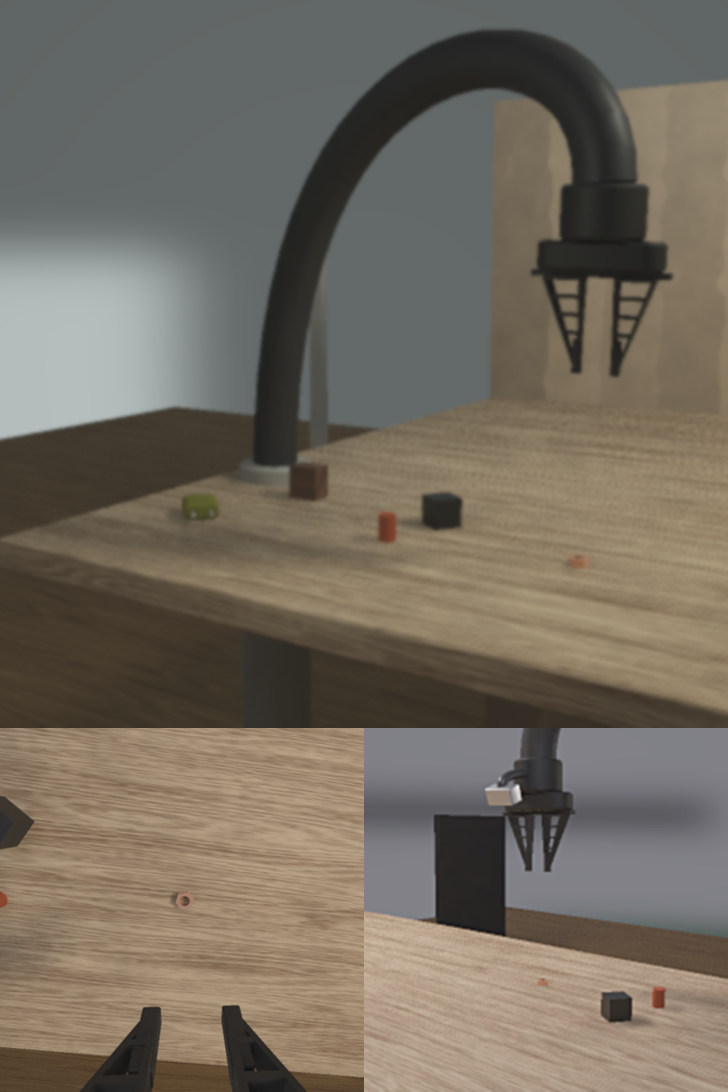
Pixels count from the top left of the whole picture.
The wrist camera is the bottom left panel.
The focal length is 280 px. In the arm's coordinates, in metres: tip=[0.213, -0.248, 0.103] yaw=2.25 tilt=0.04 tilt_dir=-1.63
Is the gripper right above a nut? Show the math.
Nut: pixel (182, 904)
Going straight down, the gripper lands at: (195, 899)
Error right in the picture ≈ -0.014 m
Error up in the picture ≈ -0.004 m
Picture right, in the arm's axes = (cos(yaw), sin(yaw)) = (cos(2.25), sin(2.25)) = (-0.628, 0.778)
Picture up, in the arm's axes = (-sin(yaw), cos(yaw)) = (-0.778, -0.628)
Move = error right × picture right + error up × picture up = -0.014 × (-0.628, 0.778) + (-0.004) × (-0.778, -0.628) = (0.012, -0.008) m
Goal = tip + move = (0.213, -0.248) + (0.012, -0.008) = (0.225, -0.256) m
Length of the move = √(0.012² + (-0.008)²) = 0.014 m
Lined up (within 0.02 m)? 0.014 < 0.02, so yes
